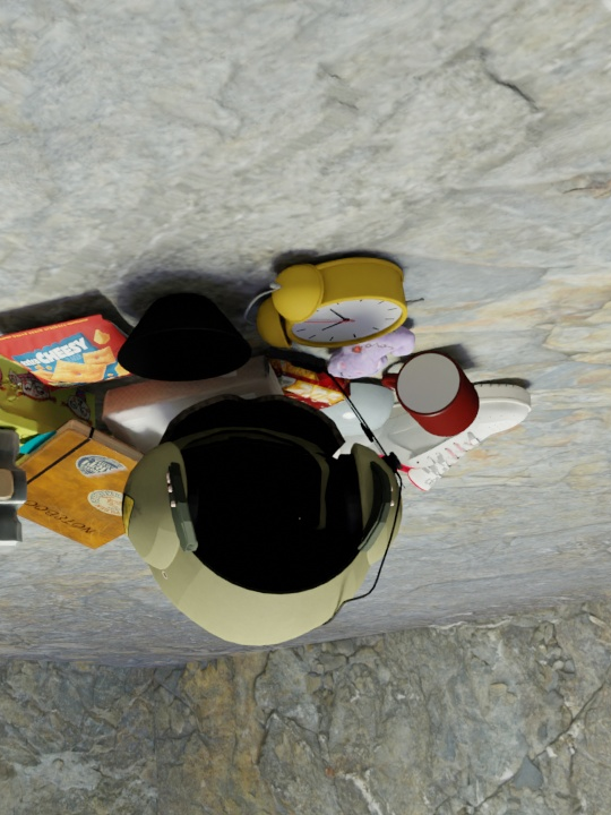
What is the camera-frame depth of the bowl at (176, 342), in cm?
96.1
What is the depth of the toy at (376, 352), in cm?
105.6
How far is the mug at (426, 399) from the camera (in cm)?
113.6
